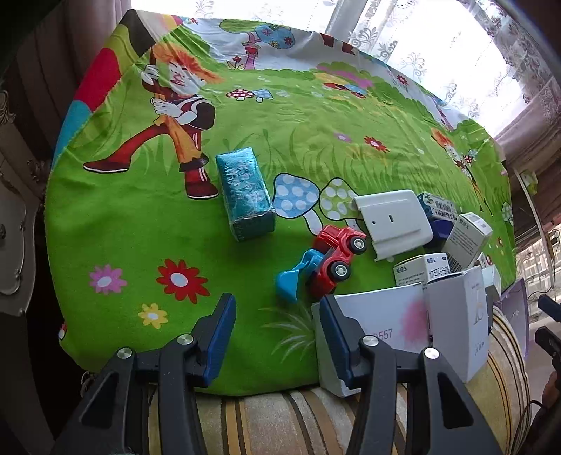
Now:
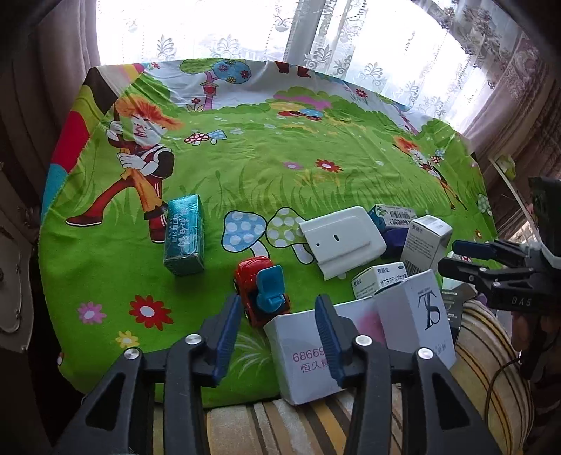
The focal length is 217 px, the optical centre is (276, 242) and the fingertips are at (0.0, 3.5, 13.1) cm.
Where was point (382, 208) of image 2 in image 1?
[429, 196]
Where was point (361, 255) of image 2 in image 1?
[411, 240]
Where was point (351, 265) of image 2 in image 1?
[400, 250]
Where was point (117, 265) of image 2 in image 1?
[143, 221]
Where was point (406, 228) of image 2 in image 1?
[449, 221]
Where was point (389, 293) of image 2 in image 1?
[443, 283]
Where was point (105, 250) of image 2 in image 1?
[128, 201]
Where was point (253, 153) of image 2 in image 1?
[301, 117]
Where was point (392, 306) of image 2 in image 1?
[446, 297]
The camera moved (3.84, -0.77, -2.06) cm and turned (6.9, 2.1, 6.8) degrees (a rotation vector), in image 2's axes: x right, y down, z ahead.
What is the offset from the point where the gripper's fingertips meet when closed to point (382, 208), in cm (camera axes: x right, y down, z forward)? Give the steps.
Same point in image 1: (429, 196)
Lens distortion: too large to triangulate
Depth ≈ 23.9 cm
Right of the camera ≈ 12.9 cm
Down from the camera ≈ -4.1 cm
From the fingertips = (right, down, depth) - fingertips = (12.9, -4.1, 23.9) - (0.0, 3.5, 13.1) = (12.9, -7.6, 10.8) cm
Between the fingers? no
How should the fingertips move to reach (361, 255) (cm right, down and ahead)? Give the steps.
Same point in image 1: (411, 240)
Lens distortion: too large to triangulate
Depth ≈ 20.2 cm
Right of the camera ≈ 8.4 cm
Down from the camera ≈ 1.3 cm
From the fingertips = (right, down, depth) - fingertips = (8.4, 1.3, 20.2) - (0.0, 3.5, 13.1) = (8.4, -2.2, 7.1) cm
Between the fingers? no
